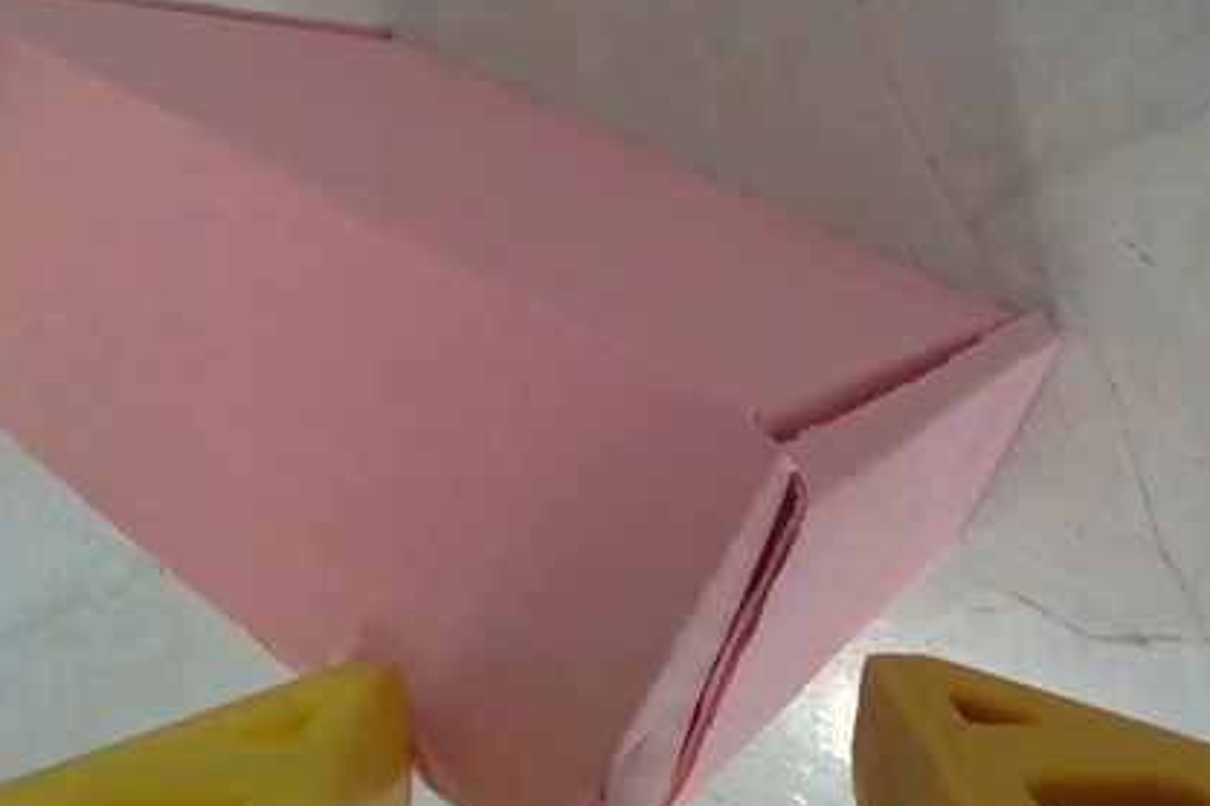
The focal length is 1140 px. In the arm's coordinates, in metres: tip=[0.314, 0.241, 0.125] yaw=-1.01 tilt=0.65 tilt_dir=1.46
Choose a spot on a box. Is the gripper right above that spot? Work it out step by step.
Box: at (335, 378)
Spot straight below the gripper: (628, 723)
Error right in the picture: about -0.035 m
Error up in the picture: about 0.027 m
Picture right, in the arm's axes = (cos(yaw), sin(yaw)) = (cos(-1.01), sin(-1.01)) = (0.532, -0.847)
Picture up, in the arm's axes = (-sin(yaw), cos(yaw)) = (0.847, 0.532)
Move = error right * picture right + error up * picture up = -0.035 * (0.532, -0.847) + 0.027 * (0.847, 0.532) = (0.004, 0.044) m
Goal = tip + move = (0.314, 0.241) + (0.004, 0.044) = (0.318, 0.285) m
Length of the move = sqrt(0.004^2 + 0.044^2) = 0.044 m
Lined up (within 0.02 m)? 0.044 >= 0.02, so no
